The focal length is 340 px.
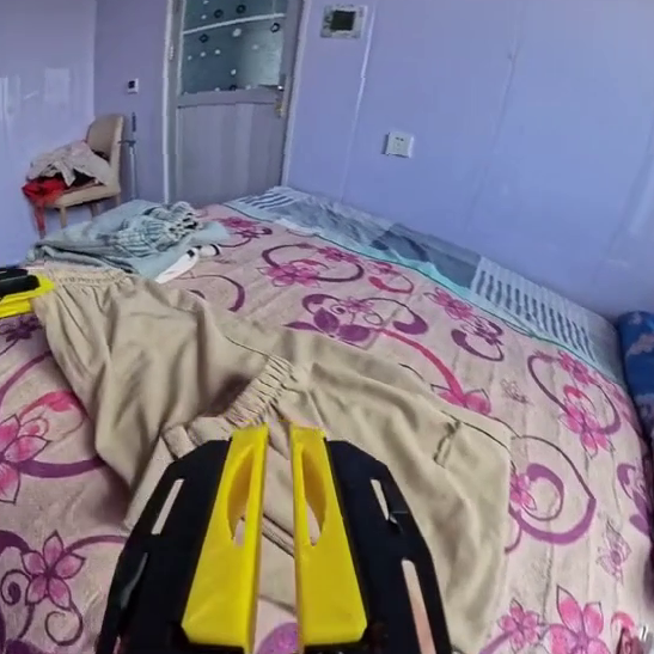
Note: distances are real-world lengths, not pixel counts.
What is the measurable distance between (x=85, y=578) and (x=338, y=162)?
68.72 inches

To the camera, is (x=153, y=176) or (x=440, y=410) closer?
(x=440, y=410)

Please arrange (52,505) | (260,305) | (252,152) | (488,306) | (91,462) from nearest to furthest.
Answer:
(52,505) → (91,462) → (260,305) → (488,306) → (252,152)

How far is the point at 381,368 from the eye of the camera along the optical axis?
47.6 cm

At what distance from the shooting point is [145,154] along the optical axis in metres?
2.021

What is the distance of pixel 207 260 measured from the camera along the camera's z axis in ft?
2.670

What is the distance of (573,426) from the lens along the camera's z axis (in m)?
0.556

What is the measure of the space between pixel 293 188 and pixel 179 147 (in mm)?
892

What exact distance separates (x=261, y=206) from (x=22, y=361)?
1080 mm

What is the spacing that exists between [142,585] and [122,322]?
478 millimetres

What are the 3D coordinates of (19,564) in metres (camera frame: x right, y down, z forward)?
(-0.296, 0.204, 0.175)

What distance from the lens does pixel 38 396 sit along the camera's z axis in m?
0.355

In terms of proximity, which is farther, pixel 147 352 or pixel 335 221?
pixel 335 221

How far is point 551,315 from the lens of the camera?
1.089m

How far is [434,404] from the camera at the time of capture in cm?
42.7

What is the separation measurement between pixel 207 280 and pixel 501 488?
2.202 feet

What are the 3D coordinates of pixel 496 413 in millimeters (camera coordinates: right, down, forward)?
(294, 129, 533)

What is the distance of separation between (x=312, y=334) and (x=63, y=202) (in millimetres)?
2298

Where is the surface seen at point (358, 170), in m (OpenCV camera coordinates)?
(0.157, -0.739, 1.559)

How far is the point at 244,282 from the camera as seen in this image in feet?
2.409

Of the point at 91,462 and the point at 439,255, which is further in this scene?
the point at 439,255

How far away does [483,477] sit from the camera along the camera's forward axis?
1.209 ft

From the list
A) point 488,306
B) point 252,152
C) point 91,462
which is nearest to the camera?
point 91,462
